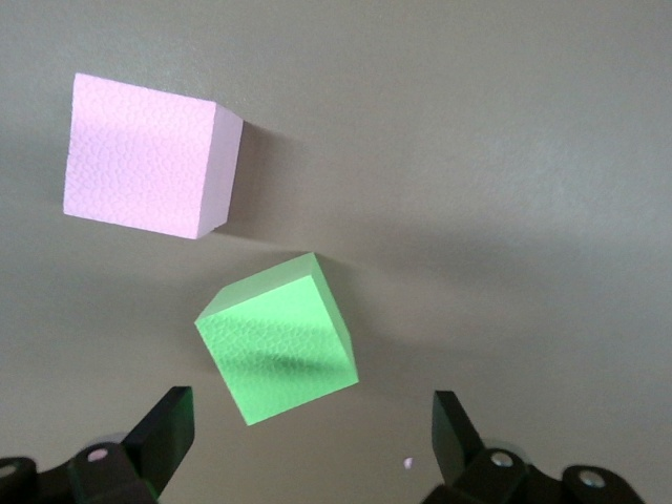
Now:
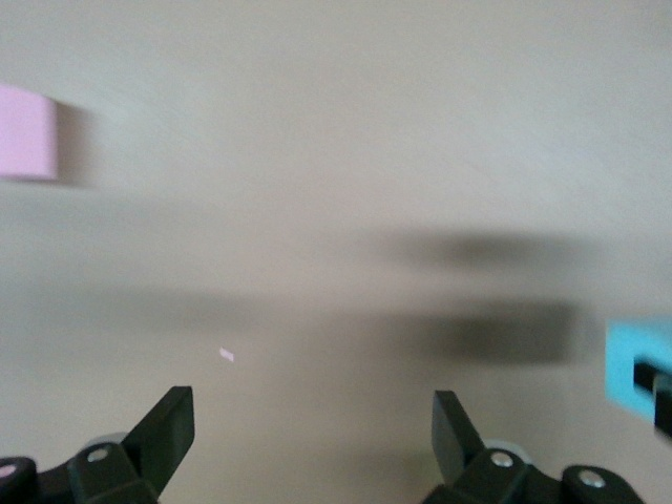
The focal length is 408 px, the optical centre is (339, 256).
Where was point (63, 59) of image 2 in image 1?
[268, 68]
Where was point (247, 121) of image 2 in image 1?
[492, 176]
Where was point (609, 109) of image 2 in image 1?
out of view
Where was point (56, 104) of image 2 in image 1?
[246, 127]
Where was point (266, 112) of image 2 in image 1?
[518, 168]
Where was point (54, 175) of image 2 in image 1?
[227, 219]
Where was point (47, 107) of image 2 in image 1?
[240, 131]
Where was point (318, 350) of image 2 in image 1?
hidden
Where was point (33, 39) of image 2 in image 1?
[234, 38]
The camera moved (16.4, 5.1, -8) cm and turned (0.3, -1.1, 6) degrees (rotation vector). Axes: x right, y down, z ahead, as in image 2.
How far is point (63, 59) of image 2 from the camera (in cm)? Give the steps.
Same point in image 1: (268, 68)
Lens distortion: small
Without the rotation = (268, 68) rotated by (-0.3, 1.1, -6) degrees = (257, 79)
Shift in x = 257 - 63 = 194 px
Pixels from centre = 257 - 339 = -82 px
Depth = (focal length * move right - pixels from centre * move ahead) / shift = (408 * 16.4 - (-82) * (-8)) / 194 = (6691.2 - 656) / 194 = 6035.2 / 194 = 31.1 cm
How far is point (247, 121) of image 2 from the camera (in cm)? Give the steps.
Same point in image 1: (492, 176)
Lens distortion: small
Without the rotation = (492, 176) rotated by (-0.3, 1.1, -6) degrees = (492, 162)
Shift in x = 492 - 247 = 245 px
Pixels from centre = 492 - 339 = 153 px
Depth = (focal length * move right - pixels from centre * move ahead) / shift = (408 * 16.4 - 153 * (-8)) / 245 = (6691.2 - (-1224)) / 245 = 7915.2 / 245 = 32.3 cm
